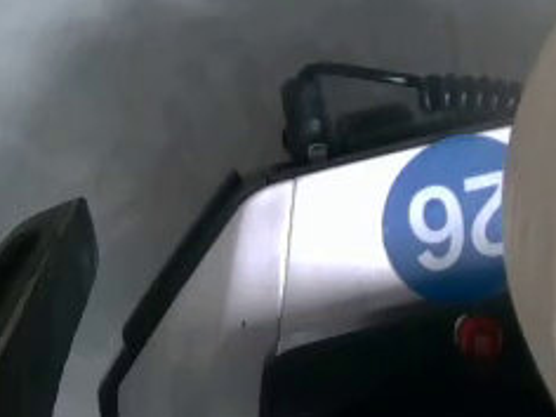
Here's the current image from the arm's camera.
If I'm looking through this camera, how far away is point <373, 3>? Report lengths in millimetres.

Around 641 mm.

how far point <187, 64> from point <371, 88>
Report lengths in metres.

Best guess: 0.221 m.

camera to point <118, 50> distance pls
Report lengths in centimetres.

It's 62.1 cm away.

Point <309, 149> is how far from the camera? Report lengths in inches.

I'd say 17.6 in.

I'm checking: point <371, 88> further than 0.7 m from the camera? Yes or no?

no

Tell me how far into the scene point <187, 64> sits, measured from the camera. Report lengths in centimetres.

Its depth is about 63.1 cm.

